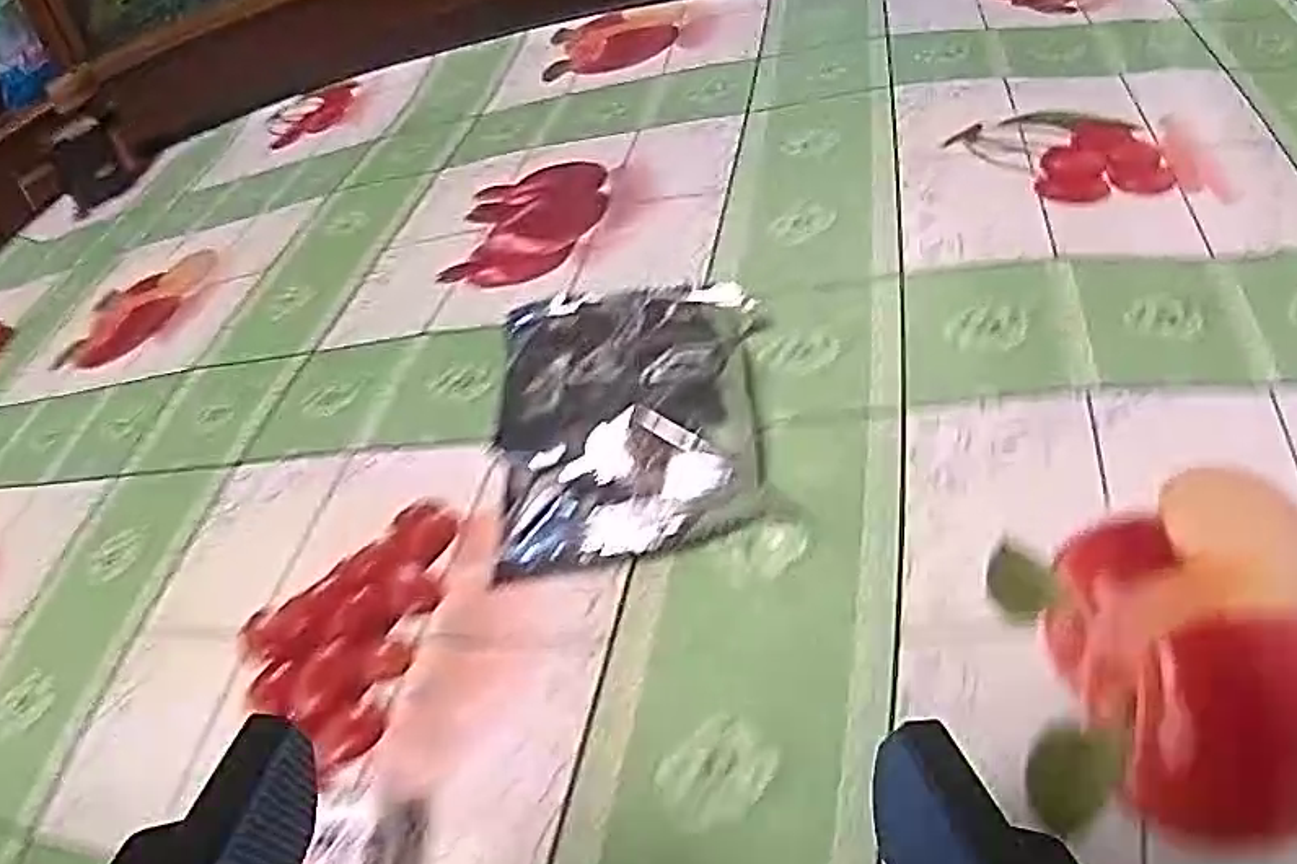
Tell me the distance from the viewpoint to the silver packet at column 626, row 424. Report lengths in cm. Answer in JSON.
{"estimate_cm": 22.4}
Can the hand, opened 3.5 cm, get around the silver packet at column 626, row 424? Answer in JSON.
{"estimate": false}
